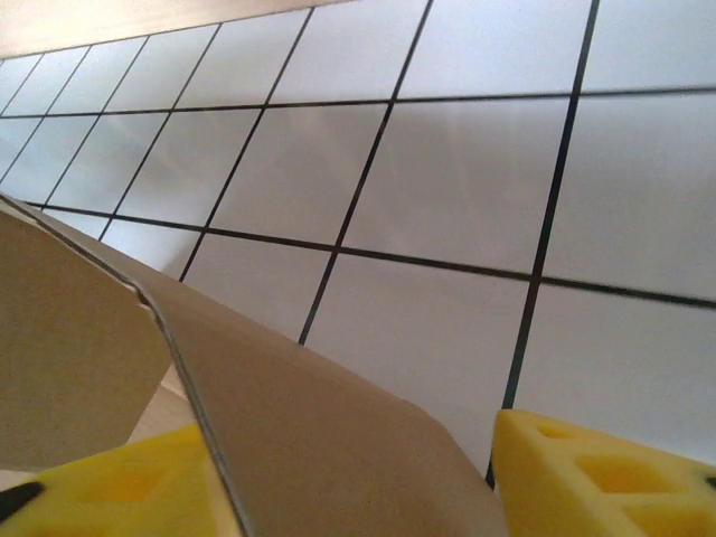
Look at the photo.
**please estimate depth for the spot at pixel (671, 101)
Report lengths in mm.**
roughly 195mm

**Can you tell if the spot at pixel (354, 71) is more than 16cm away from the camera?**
yes

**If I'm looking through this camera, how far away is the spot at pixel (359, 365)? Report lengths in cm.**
roughly 20.1cm

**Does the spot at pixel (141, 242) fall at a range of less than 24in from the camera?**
yes

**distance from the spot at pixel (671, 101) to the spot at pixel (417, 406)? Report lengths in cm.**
roughly 17.5cm

